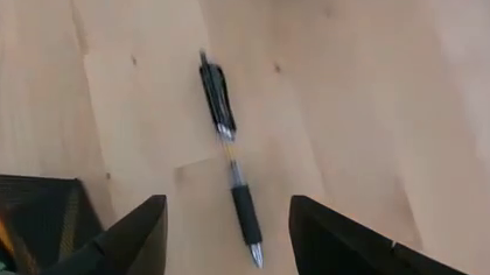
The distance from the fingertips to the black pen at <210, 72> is 7 inches.
